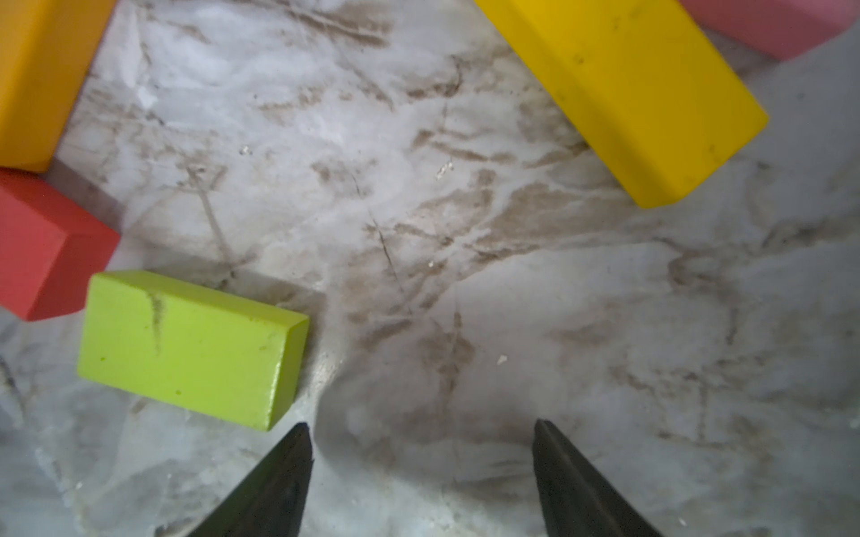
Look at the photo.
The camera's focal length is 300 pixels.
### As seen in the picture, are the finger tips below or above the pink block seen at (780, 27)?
Below

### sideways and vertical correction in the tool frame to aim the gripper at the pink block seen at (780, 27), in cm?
Right by 9.1 centimetres; up by 10.5 centimetres

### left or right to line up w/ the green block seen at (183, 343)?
Left

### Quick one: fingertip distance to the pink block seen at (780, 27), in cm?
14.3 centimetres

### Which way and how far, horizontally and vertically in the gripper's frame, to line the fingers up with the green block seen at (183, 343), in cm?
Left by 7.0 centimetres; up by 3.1 centimetres

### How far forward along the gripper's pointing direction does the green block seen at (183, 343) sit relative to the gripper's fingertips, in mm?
5 millimetres

